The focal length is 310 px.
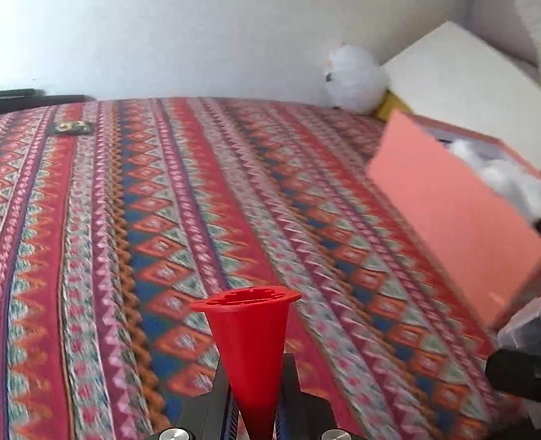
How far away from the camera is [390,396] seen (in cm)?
21.4

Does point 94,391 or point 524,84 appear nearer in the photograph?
point 94,391

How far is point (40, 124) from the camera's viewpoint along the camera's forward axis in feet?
1.52

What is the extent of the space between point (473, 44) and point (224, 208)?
2.697ft

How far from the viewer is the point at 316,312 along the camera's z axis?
26.7 cm

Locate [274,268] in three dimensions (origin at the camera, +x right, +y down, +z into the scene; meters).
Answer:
(0.004, 0.043, 0.298)

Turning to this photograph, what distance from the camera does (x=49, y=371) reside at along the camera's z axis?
0.546ft

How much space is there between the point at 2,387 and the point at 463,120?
0.87 m

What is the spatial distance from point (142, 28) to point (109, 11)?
3.77 inches

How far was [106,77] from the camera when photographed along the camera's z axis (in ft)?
2.30

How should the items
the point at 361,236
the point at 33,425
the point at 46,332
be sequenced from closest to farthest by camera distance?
the point at 33,425
the point at 46,332
the point at 361,236

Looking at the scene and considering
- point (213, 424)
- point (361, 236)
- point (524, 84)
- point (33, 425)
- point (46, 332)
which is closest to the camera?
point (213, 424)

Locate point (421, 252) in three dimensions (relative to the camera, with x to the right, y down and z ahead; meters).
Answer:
(0.184, 0.035, 0.380)

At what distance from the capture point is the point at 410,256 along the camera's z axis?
14.46 inches

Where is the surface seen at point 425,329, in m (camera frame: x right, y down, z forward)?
(0.145, 0.098, 0.275)

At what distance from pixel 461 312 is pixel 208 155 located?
1.226 ft

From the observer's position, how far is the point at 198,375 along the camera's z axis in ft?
0.64

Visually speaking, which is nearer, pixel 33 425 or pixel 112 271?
pixel 33 425

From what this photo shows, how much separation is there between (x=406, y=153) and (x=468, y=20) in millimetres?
622

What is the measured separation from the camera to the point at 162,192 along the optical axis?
35.7 centimetres

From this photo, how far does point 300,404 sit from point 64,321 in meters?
0.20

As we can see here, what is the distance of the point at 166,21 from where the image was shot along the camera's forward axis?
69.0 centimetres

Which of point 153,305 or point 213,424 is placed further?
point 153,305
